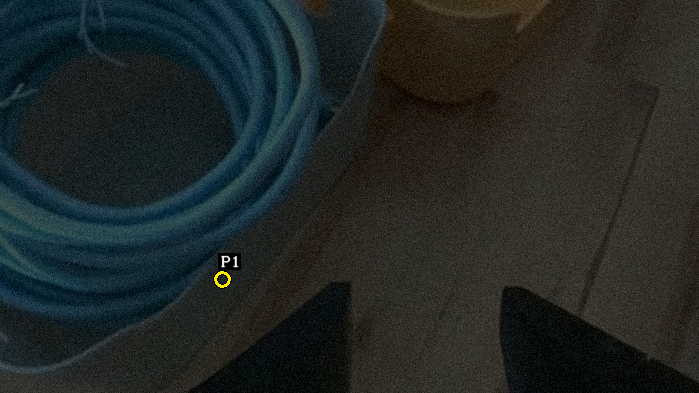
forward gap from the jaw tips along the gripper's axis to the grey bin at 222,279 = 10.4 centimeters
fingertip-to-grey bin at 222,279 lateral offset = Left by 7.0 centimeters
